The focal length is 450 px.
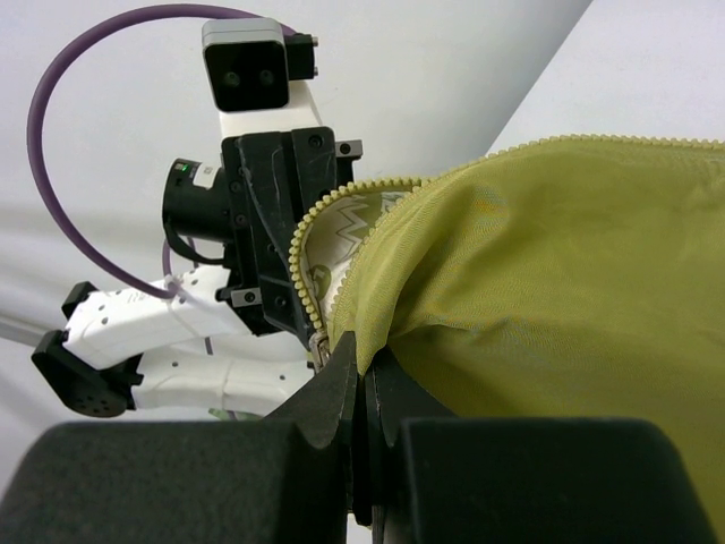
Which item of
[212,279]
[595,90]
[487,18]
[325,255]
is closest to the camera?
[325,255]

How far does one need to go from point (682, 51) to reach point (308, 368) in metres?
0.555

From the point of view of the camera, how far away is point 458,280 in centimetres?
13.4

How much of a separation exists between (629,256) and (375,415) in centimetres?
10.7

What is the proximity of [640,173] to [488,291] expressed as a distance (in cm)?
5.8

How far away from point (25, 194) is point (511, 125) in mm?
781

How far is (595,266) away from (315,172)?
14.6cm

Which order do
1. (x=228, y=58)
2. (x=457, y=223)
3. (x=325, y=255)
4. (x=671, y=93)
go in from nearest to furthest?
(x=457, y=223) → (x=325, y=255) → (x=228, y=58) → (x=671, y=93)

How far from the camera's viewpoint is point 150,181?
726 millimetres

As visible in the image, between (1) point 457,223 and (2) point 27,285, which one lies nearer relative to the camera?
(1) point 457,223

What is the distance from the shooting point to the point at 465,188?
0.126 m

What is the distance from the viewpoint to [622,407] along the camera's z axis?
0.458 feet

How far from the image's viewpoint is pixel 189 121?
0.695 metres

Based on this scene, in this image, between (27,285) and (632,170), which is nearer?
(632,170)

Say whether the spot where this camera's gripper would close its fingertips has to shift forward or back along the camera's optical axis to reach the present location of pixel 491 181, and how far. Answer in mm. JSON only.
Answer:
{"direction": "back", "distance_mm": 21}

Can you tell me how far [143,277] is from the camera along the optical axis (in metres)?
0.797

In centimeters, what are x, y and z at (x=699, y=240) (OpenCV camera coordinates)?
(10.3, -1.2, 13.8)

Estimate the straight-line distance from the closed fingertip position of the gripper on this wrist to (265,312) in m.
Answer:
0.114

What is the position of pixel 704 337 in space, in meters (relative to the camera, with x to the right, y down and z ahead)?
(0.107, 0.019, 0.141)

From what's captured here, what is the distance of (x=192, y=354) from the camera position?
1.656 feet

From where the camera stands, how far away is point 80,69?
633 millimetres

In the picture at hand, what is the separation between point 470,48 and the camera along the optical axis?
74.1 centimetres

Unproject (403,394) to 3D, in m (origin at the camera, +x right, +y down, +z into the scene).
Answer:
(0.007, 0.024, 0.091)

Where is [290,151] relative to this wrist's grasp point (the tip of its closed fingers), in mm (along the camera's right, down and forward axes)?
(-40, -88, 87)

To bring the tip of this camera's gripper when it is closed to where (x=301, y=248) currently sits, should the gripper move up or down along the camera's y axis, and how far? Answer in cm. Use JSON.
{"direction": "up", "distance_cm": 3.4}

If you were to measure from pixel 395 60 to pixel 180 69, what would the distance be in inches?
13.18
